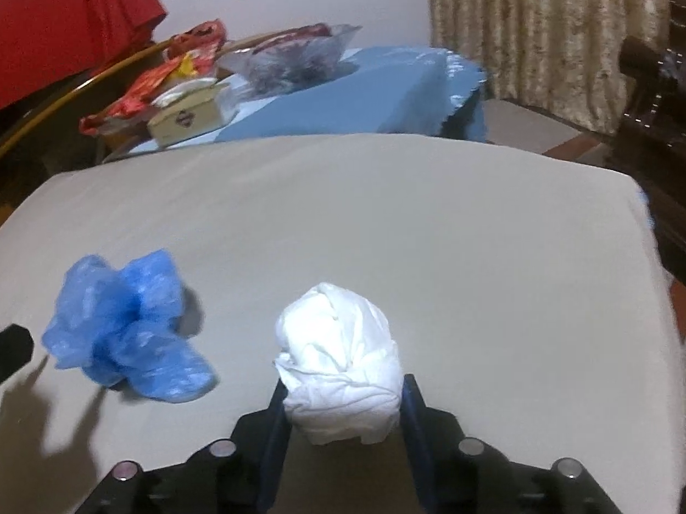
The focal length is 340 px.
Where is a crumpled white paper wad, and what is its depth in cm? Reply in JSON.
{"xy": [338, 357], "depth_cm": 10.0}
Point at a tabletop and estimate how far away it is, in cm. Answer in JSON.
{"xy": [400, 230], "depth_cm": 20.1}
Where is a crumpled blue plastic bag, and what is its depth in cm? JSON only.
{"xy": [125, 319], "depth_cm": 13.7}
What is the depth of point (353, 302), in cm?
10.9
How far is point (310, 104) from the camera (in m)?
0.41
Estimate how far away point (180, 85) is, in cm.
37.5
